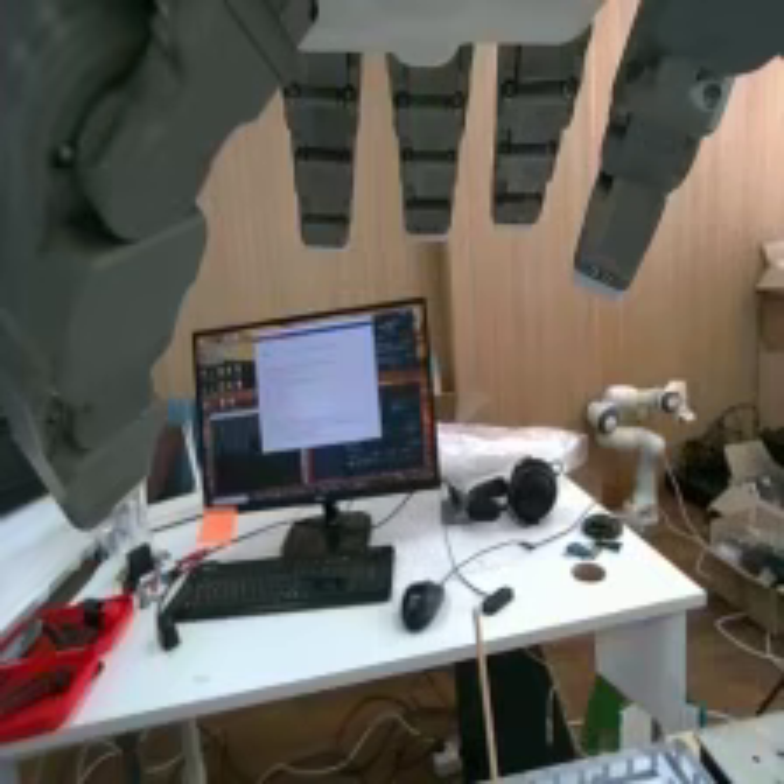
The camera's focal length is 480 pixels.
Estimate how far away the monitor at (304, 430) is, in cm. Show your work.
Real size: about 52.6 cm
Edges: (199, 439), (433, 420)
Size in pixels = sqrt((433 - 199)^2 + (439 - 420)^2) = 235 px
Depth = focal length * real size / size in pixels = 480 * 52.6 / 235 = 107.4 cm
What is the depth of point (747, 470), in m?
2.246
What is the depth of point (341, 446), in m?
1.060
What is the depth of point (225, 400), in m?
1.076
